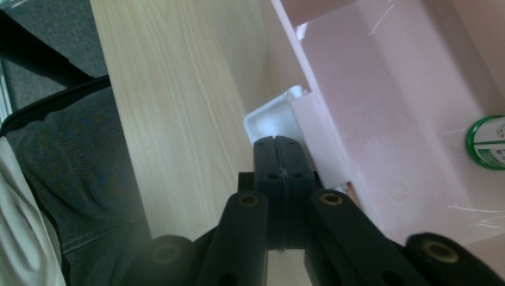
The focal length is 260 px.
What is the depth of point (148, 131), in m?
0.232
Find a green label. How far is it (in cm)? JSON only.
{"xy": [488, 143], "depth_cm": 17.0}
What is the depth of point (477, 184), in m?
0.188
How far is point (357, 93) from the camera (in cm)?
20.5
